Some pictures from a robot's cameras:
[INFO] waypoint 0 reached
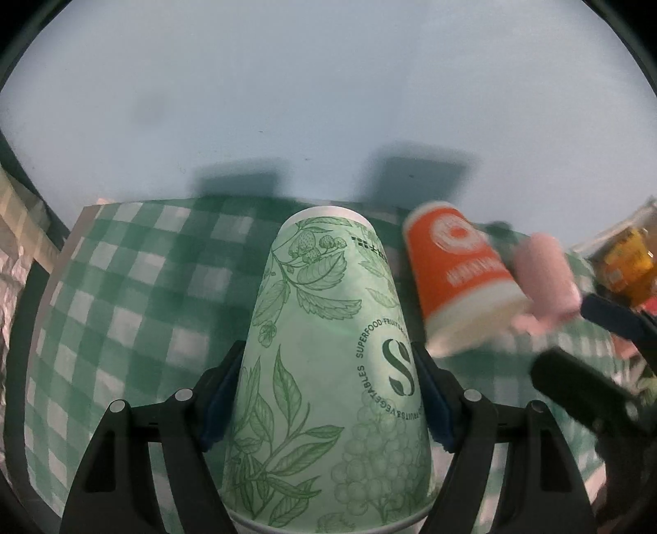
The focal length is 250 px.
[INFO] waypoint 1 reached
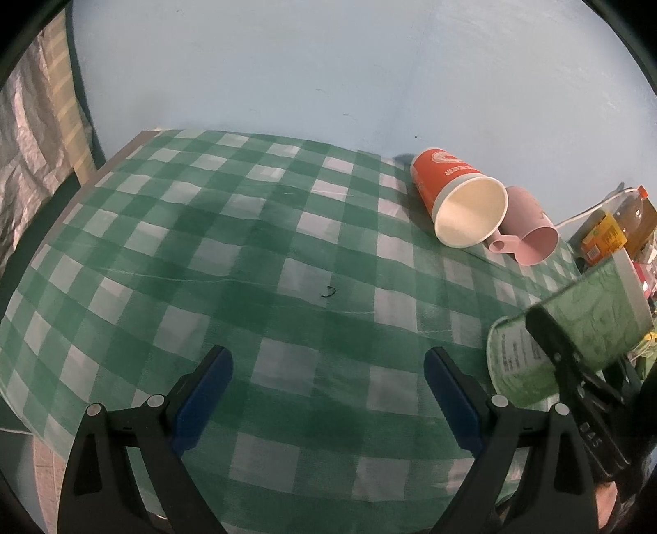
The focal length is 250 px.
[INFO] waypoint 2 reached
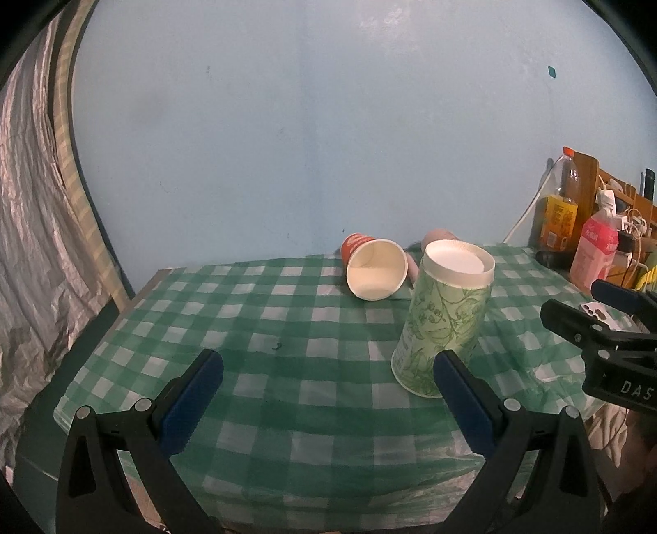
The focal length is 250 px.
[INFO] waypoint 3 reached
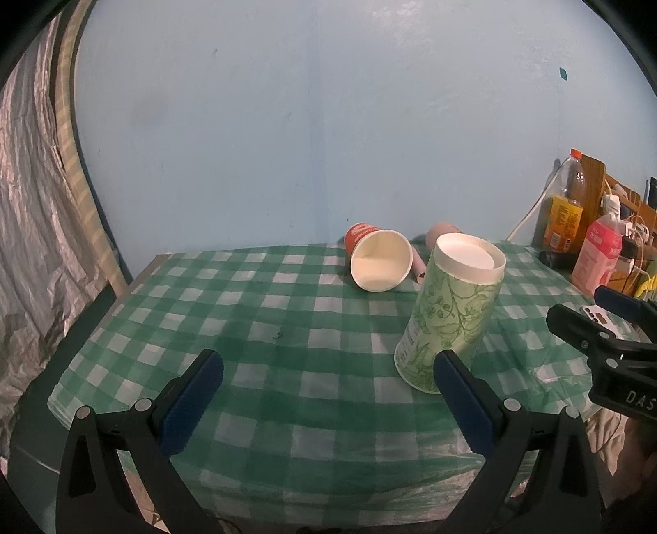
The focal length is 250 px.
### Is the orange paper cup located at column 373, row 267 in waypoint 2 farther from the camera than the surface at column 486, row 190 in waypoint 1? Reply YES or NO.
YES

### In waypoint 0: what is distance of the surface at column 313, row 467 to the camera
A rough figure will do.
Approximately 5 centimeters

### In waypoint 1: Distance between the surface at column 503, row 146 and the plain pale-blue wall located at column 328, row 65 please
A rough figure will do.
Approximately 27 centimeters

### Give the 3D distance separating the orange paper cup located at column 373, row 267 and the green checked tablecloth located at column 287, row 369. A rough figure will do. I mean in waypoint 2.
Approximately 21 centimeters

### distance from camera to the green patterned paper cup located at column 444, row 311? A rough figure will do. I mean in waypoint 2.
Approximately 17 centimeters

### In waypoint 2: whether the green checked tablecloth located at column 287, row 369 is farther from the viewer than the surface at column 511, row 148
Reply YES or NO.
NO

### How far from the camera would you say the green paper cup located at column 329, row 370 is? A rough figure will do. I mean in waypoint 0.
Approximately 7 centimeters

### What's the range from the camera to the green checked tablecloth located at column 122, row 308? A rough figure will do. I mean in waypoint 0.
Approximately 16 centimeters

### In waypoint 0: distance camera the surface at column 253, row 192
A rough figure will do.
Approximately 24 centimeters

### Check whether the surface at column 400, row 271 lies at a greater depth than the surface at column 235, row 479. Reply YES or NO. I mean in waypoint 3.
YES

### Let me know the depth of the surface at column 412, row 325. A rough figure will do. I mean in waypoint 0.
Approximately 19 centimeters

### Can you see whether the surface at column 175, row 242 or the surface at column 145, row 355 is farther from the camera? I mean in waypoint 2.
The surface at column 175, row 242

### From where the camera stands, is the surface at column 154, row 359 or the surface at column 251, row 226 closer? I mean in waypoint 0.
The surface at column 154, row 359

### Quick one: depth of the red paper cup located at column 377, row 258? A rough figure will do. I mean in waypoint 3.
Approximately 38 centimeters

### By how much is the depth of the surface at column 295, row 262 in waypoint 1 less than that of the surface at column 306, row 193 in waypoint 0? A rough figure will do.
6 centimeters

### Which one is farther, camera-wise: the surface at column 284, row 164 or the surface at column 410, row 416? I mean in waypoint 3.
The surface at column 284, row 164

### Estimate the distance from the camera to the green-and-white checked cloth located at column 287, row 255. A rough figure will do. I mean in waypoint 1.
Approximately 19 centimeters

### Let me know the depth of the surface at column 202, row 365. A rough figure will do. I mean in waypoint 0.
Approximately 16 centimeters

